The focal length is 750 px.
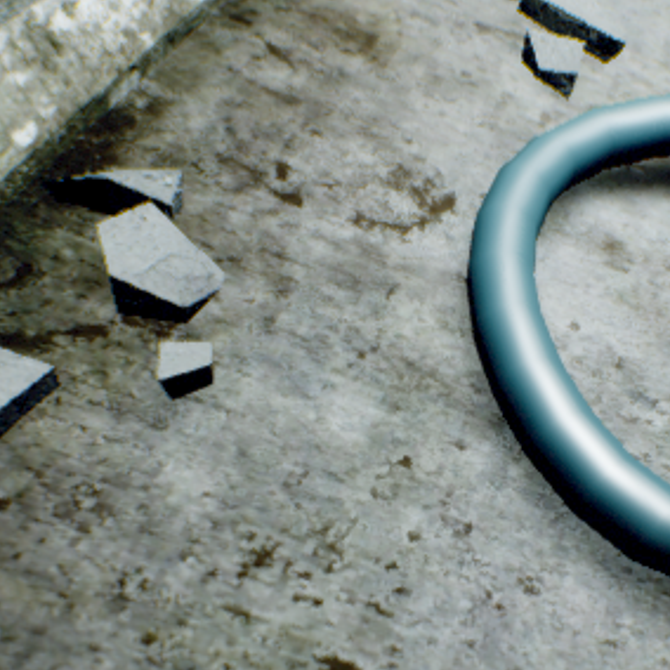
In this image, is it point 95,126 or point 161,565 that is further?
point 95,126

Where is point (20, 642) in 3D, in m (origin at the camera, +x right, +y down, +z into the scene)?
(-0.29, 0.29, 0.73)

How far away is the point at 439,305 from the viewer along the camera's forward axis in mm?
1073

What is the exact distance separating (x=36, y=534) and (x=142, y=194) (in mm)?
492

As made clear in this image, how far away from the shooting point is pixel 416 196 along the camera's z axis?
1232mm

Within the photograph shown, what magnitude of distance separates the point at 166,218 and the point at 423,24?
805 millimetres

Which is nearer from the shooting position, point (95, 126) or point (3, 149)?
point (3, 149)

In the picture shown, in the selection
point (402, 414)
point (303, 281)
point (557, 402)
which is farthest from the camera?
point (303, 281)

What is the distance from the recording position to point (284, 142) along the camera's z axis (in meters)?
1.29

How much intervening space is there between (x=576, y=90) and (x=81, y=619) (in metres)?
1.28

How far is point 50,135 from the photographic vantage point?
119cm

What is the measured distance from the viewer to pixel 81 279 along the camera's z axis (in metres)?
1.05

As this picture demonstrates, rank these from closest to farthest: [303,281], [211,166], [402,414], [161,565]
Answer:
[161,565] → [402,414] → [303,281] → [211,166]

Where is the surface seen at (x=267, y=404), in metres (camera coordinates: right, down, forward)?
(-0.07, 0.09, 0.94)

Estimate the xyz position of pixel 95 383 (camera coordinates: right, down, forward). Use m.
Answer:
(-0.27, 0.07, 0.94)

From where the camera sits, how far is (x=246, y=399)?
939 millimetres

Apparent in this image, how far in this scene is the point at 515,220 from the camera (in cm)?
105

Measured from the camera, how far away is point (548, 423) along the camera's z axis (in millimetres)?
832

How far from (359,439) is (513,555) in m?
0.23

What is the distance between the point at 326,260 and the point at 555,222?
388mm

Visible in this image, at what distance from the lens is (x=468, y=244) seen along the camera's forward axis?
1.17 m

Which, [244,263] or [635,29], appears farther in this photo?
[635,29]

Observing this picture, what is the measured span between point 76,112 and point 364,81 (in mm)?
488
